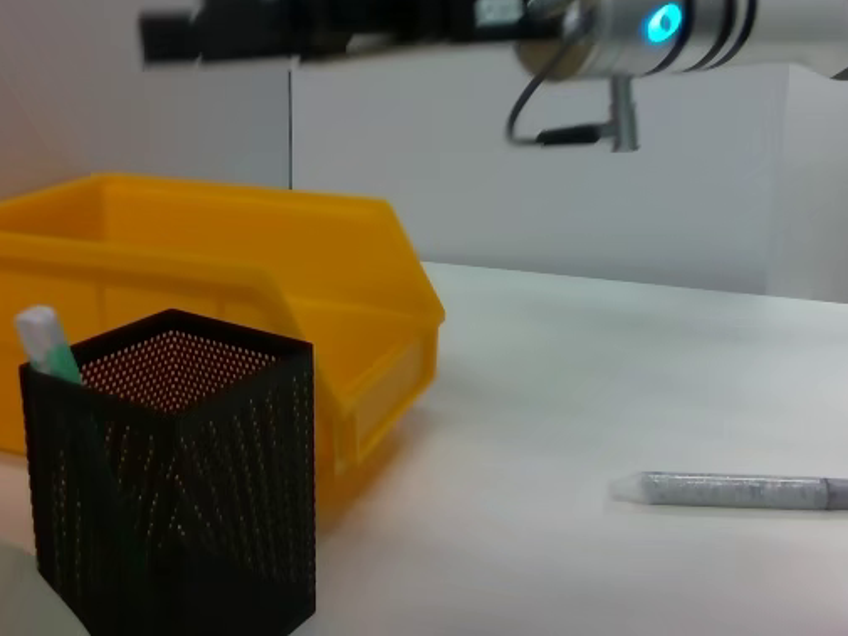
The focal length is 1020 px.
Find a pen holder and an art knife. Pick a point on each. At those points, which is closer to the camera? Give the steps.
Pen holder: pixel (180, 487), depth ≈ 31.6 cm
Art knife: pixel (758, 494), depth ≈ 47.4 cm
Compare the depths: 31.6 < 47.4
Answer: pen holder
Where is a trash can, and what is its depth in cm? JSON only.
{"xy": [214, 267], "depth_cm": 43.3}
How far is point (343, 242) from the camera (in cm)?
55.6
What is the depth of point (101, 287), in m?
0.46
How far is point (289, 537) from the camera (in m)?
0.37
